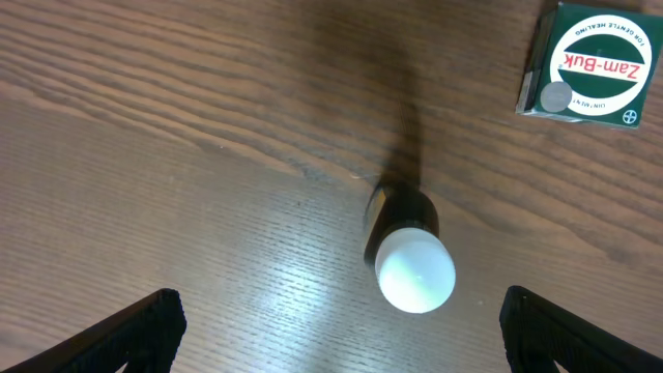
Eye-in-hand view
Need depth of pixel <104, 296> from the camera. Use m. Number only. 0.260
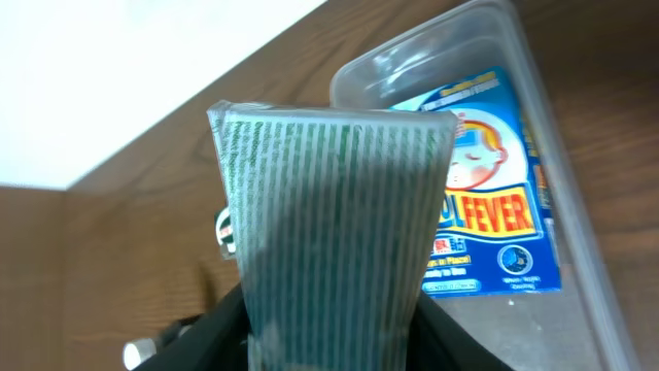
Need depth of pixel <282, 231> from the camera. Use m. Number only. 0.071
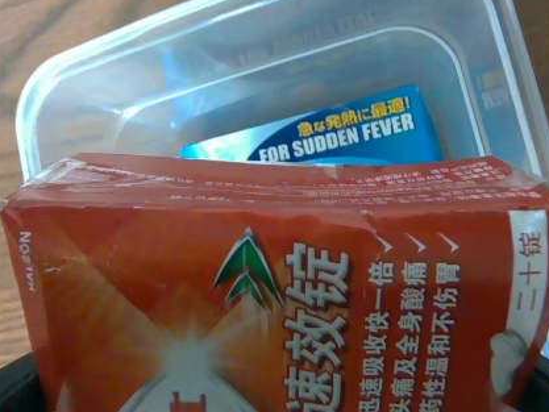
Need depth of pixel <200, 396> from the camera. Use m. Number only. 0.068
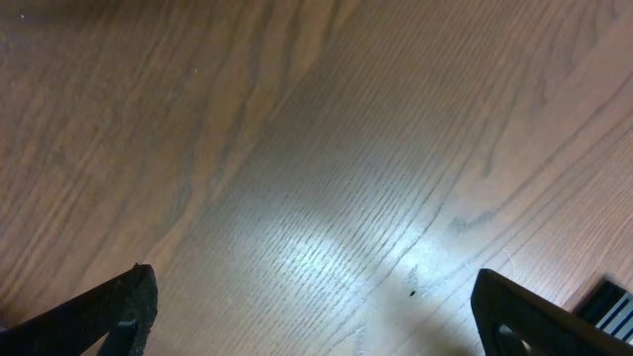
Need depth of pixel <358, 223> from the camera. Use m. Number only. 0.269
